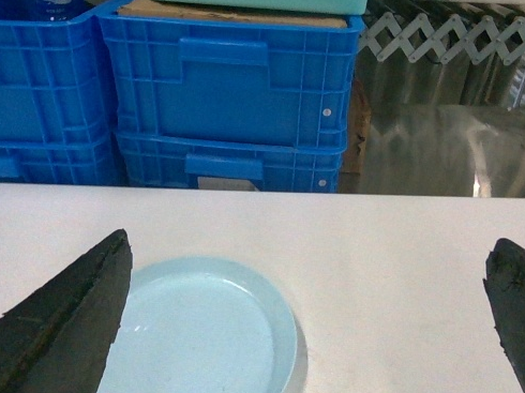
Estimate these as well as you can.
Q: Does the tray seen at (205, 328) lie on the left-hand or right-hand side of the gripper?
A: Left
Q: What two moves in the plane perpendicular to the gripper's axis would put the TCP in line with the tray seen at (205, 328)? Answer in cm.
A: 6.8 cm left / 25.4 cm down
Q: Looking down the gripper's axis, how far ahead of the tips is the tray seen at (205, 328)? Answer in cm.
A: 17.0 cm
